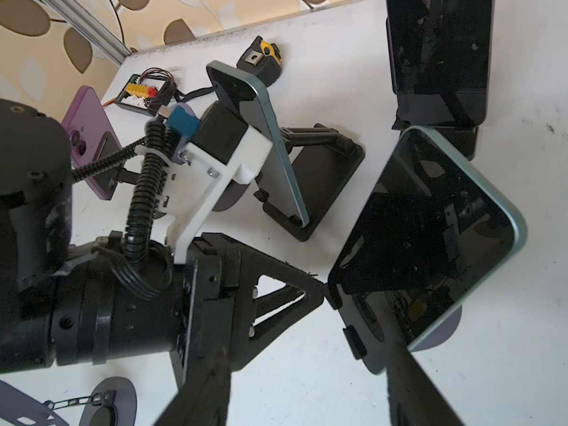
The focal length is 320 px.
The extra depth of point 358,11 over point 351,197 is 96 millimetres.
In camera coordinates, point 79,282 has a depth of 166 millimetres.
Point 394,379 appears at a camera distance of 84 millimetres.
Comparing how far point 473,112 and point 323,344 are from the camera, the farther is point 323,344.
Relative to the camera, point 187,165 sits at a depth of 196 millimetres.
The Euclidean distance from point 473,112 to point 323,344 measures 223 millimetres.
